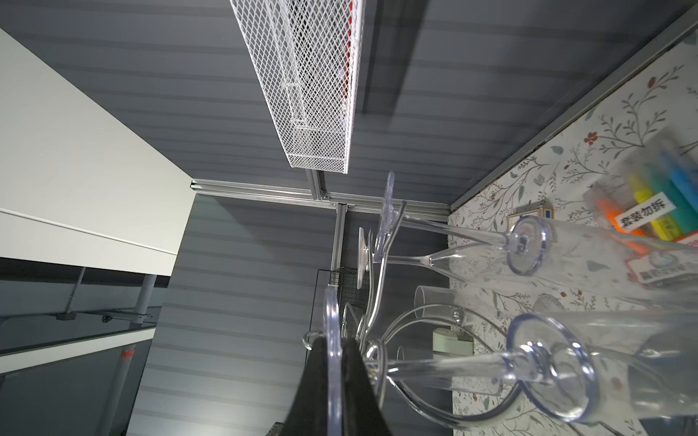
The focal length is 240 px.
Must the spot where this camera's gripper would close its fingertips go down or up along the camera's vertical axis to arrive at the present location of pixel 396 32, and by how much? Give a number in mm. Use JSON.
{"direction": "up", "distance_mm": 283}

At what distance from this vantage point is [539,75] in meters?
0.374

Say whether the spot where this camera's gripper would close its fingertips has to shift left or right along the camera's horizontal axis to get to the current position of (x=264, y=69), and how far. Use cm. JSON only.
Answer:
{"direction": "left", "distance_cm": 7.7}

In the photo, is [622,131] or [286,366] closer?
[622,131]

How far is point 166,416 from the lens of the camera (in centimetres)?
72.4

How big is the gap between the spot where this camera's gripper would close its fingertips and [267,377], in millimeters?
811

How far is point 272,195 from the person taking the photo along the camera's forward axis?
907 millimetres

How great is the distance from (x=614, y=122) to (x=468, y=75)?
0.643ft

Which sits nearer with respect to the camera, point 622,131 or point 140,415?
point 622,131

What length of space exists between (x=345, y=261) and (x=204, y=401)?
578 mm

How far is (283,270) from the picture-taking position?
0.846m

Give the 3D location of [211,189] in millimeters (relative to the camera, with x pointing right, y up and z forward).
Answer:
(-470, 80, 920)

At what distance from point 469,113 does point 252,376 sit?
2.874 feet

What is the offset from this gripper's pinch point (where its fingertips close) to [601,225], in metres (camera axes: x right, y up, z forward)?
(0.359, 0.034, 0.235)

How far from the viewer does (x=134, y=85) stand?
1.589ft

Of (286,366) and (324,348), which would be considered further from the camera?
(286,366)

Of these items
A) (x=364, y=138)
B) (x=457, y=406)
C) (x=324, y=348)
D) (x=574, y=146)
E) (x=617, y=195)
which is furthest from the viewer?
(x=457, y=406)

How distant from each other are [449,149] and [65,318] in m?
2.943

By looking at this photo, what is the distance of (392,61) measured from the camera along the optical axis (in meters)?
0.380

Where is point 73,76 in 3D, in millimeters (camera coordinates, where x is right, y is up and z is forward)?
(-516, 251, 479)

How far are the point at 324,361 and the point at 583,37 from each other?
0.481 meters

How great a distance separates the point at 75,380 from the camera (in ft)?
6.256

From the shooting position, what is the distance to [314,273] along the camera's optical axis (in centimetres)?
84.2

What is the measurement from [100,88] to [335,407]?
71.8 cm

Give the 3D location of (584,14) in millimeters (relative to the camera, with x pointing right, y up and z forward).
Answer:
(300, 223, 294)

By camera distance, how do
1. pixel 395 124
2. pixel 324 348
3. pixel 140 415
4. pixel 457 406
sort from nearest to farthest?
1. pixel 324 348
2. pixel 395 124
3. pixel 457 406
4. pixel 140 415

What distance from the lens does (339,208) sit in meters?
0.890
